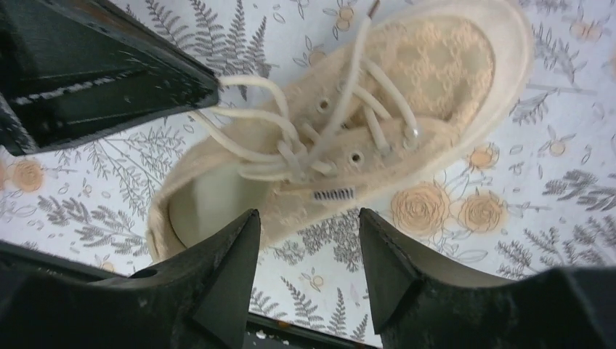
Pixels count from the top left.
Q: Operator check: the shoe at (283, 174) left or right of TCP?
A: left
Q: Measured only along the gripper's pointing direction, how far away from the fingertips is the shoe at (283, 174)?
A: ~2.4 centimeters
